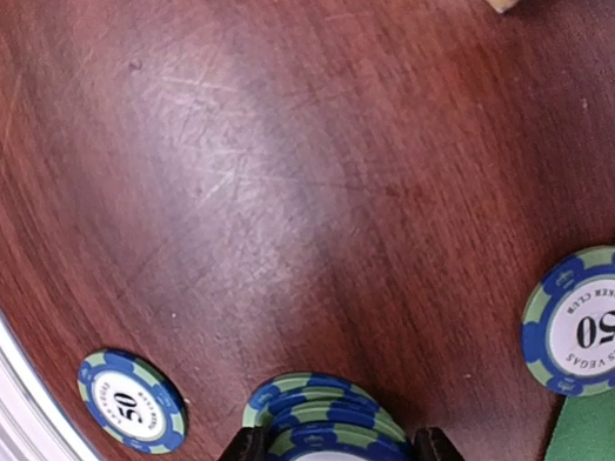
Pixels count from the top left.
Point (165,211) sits 3.6 inches from the camera.
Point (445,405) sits 3.6 inches from the camera.
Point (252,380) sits 3.9 inches from the camera.
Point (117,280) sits 3.9 inches from the camera.
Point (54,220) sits 3.9 inches from the camera.
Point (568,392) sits 3.1 inches from the camera.
